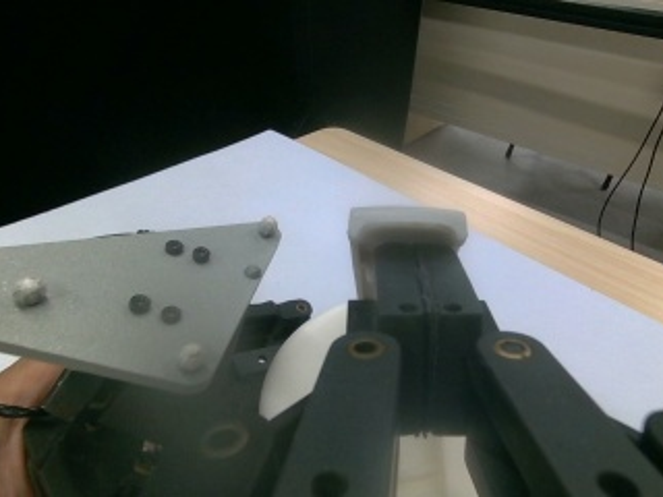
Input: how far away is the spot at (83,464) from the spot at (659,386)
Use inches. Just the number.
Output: 11.4
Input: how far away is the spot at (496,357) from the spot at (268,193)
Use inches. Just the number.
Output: 15.1
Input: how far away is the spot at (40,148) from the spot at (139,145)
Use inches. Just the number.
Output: 5.9
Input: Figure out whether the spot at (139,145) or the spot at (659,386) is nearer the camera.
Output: spot at (659,386)
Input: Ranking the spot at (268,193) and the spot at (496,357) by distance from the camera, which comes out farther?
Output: spot at (268,193)
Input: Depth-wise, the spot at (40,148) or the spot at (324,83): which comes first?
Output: spot at (40,148)
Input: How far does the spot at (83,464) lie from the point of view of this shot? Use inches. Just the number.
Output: 4.9
